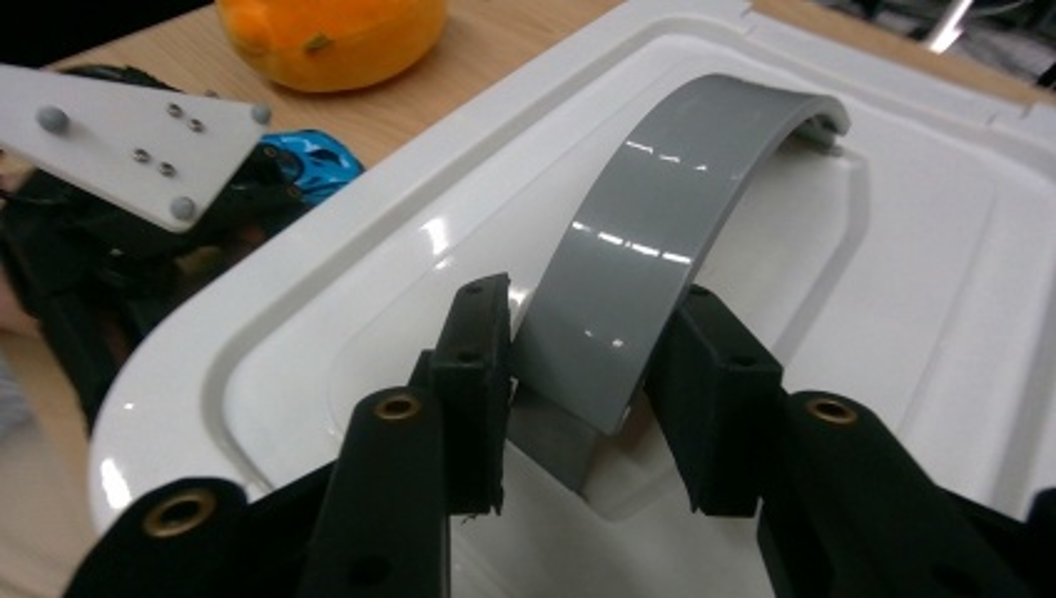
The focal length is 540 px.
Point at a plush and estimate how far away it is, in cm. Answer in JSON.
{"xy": [320, 43], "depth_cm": 32.9}
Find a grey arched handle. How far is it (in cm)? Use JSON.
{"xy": [666, 193], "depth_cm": 8.7}
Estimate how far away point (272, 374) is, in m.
0.11
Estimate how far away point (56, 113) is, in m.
0.15
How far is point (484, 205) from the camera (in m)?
0.15
